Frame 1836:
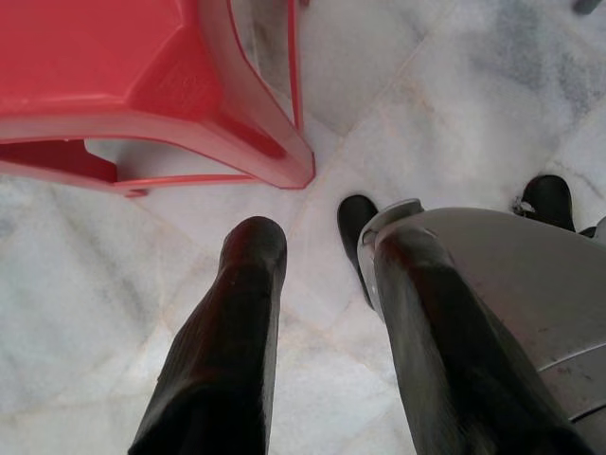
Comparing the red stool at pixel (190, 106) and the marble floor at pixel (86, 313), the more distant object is the marble floor.
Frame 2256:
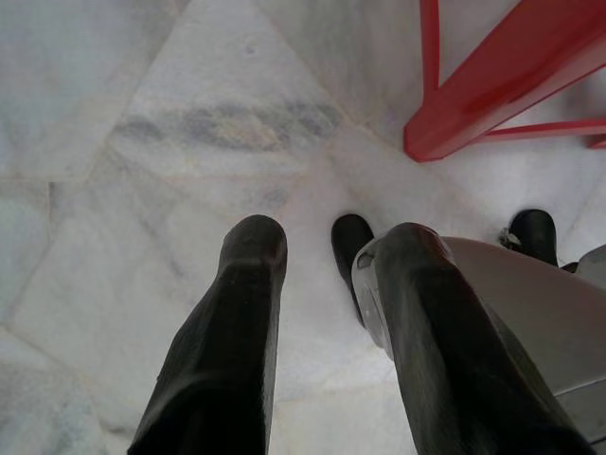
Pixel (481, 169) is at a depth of 0.611m.
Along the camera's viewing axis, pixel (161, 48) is 0.629m out.
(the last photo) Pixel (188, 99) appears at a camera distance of 0.632m.
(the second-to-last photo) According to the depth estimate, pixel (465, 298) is 0.068m from the camera.
